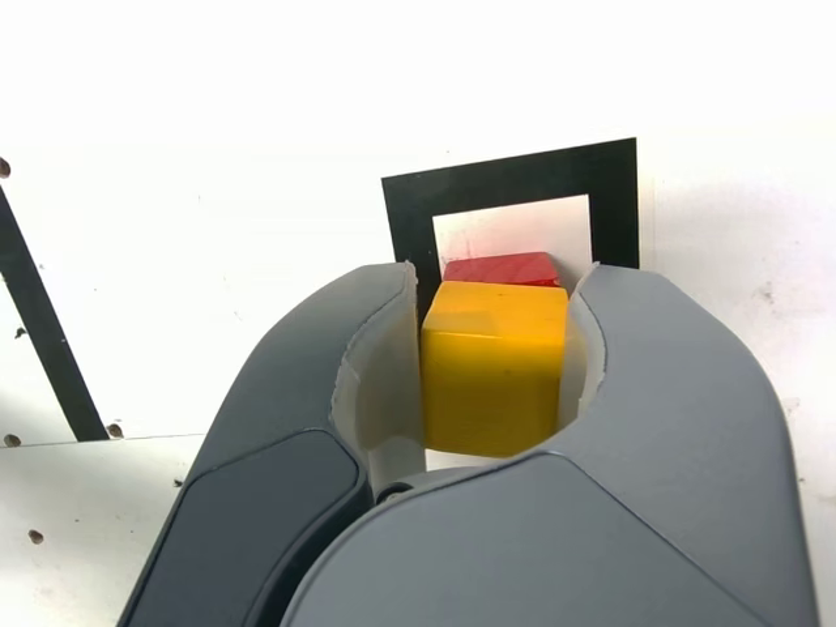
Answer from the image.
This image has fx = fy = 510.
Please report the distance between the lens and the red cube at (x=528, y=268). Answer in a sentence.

The z-distance from the camera to the red cube at (x=528, y=268) is 0.188 meters.

